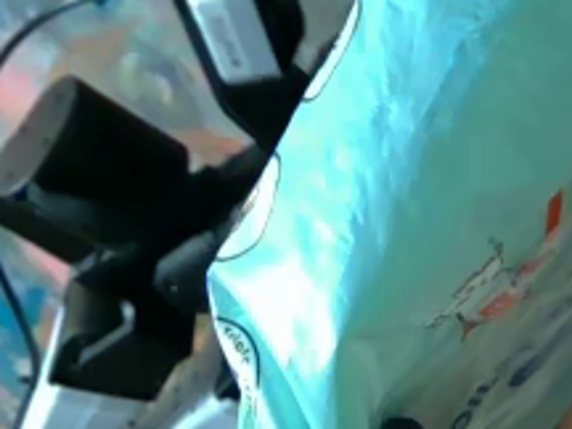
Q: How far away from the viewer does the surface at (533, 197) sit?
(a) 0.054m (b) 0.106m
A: (b) 0.106m
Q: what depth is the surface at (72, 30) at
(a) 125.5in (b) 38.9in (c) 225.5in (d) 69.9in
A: (b) 38.9in
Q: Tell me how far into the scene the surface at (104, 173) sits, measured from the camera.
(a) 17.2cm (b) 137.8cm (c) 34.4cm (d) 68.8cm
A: (c) 34.4cm
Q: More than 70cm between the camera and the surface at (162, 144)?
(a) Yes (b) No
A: (b) No
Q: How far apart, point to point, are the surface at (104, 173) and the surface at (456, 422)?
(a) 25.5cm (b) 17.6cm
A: (a) 25.5cm
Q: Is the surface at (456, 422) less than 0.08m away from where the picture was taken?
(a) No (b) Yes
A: (a) No
